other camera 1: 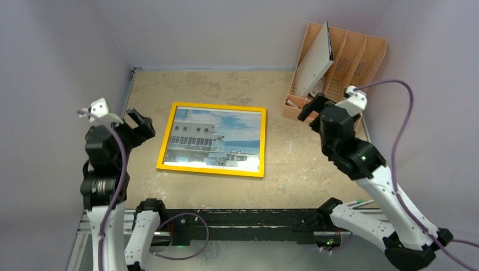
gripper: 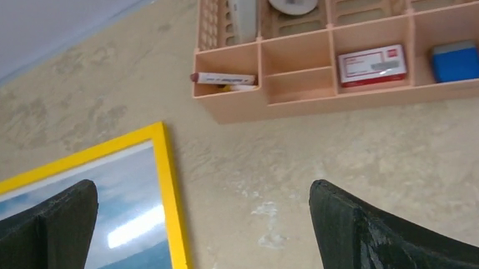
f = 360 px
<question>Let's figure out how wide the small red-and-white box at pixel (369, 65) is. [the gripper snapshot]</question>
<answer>Approx. 41 millimeters</answer>
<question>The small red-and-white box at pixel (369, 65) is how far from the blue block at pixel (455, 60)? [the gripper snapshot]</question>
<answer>Approx. 90 millimeters</answer>
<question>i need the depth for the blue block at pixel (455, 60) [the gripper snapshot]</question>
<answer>Approx. 398 millimeters</answer>
